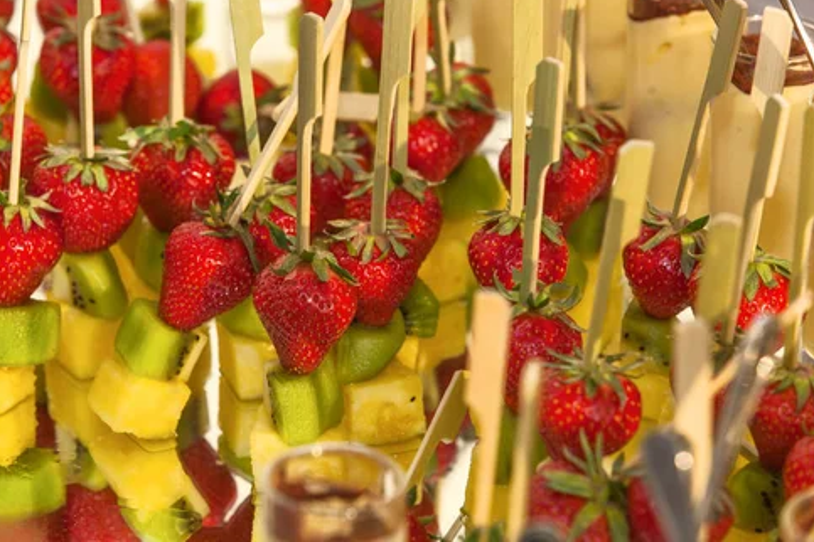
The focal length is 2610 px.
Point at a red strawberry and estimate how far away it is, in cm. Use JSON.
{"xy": [540, 335], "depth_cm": 69.2}
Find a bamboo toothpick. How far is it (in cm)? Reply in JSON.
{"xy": [22, 73], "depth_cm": 74.1}
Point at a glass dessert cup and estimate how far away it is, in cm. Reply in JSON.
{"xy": [669, 71], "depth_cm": 82.4}
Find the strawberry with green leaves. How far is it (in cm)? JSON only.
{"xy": [10, 246], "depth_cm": 74.9}
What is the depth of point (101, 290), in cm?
79.7
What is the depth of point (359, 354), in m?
0.746
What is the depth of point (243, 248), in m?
0.751
